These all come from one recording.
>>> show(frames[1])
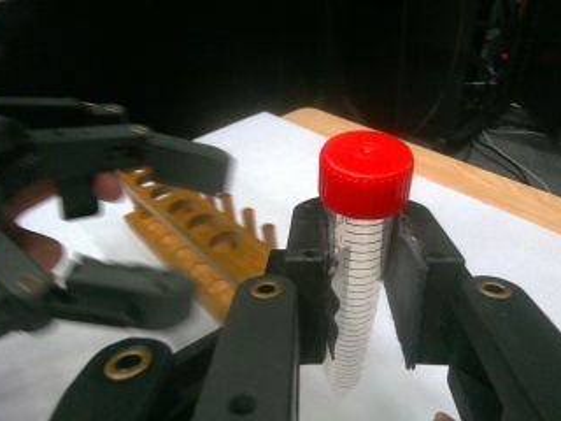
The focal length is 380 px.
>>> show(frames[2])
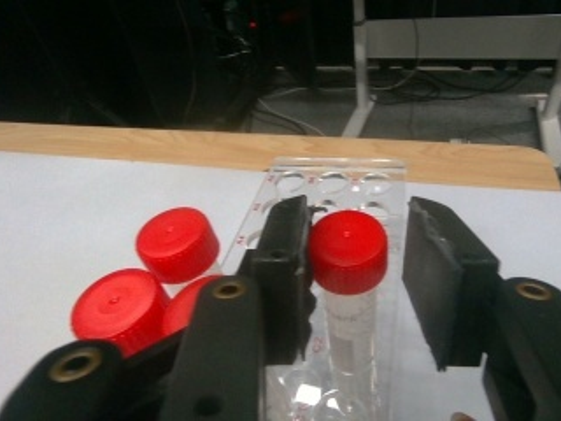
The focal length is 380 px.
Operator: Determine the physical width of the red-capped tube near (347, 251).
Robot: 0.017 m
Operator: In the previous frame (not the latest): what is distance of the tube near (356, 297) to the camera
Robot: 0.093 m
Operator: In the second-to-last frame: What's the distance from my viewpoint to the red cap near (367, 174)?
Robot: 0.073 m
